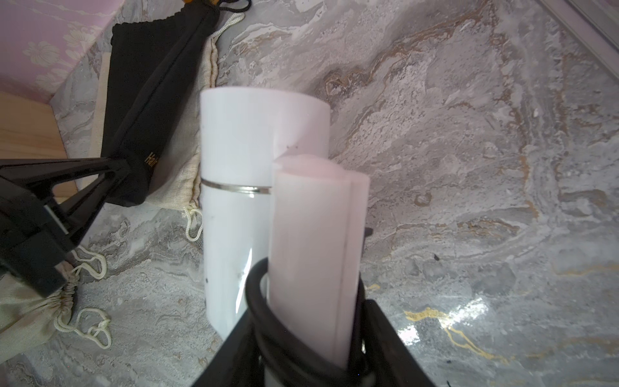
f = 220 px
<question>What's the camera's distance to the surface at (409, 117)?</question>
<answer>Somewhere near 0.201m.</answer>
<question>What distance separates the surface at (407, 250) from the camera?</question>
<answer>Maybe 0.195m.</answer>
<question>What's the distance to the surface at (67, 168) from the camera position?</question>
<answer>0.170m.</answer>
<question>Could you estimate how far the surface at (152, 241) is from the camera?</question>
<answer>The depth is 0.302m.</answer>
